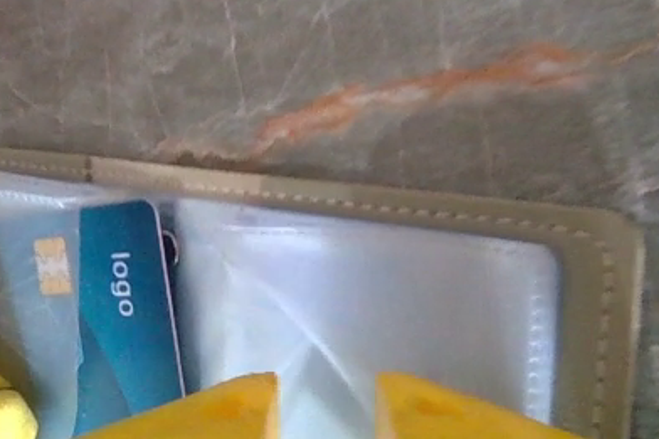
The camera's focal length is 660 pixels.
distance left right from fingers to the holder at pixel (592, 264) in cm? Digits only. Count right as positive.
+3.5
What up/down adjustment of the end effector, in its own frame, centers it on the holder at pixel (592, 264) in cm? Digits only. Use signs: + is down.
-2.1
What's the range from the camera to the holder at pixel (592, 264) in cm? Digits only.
8.8
